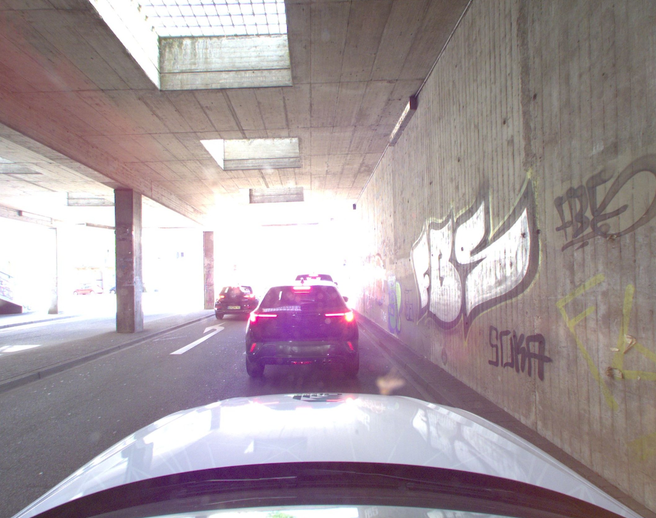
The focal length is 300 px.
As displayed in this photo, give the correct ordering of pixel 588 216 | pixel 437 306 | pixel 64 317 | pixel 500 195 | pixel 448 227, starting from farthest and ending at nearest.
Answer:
pixel 64 317 > pixel 437 306 > pixel 448 227 > pixel 500 195 > pixel 588 216

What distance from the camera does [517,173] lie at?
3.14 meters

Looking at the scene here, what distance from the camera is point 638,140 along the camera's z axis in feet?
6.70

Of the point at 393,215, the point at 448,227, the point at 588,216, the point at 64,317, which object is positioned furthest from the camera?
the point at 64,317

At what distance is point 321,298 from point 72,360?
15.9 ft

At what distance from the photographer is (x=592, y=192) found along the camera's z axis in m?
2.32

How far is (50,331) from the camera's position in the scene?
932 cm

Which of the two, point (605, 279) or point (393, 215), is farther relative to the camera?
point (393, 215)

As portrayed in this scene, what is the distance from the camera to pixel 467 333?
4.02 metres

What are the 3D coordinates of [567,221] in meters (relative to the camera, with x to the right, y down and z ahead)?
(1.91, -0.28, 2.54)

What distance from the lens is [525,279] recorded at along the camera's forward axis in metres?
2.98

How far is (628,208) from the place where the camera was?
2083 mm

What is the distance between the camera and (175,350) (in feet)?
21.0

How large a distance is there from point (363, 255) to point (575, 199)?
31.2ft

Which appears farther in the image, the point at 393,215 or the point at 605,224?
the point at 393,215

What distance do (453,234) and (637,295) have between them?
2.49m

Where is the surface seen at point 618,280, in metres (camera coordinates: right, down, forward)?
(1.94, 0.15, 2.11)

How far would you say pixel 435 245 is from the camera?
5.10m

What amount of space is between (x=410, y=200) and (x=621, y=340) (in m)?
4.57

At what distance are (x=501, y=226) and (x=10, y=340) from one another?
12067 millimetres

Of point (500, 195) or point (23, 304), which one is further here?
point (23, 304)

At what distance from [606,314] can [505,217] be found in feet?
4.52

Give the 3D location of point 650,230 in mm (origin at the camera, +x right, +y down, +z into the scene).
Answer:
(1943, -160, 1936)
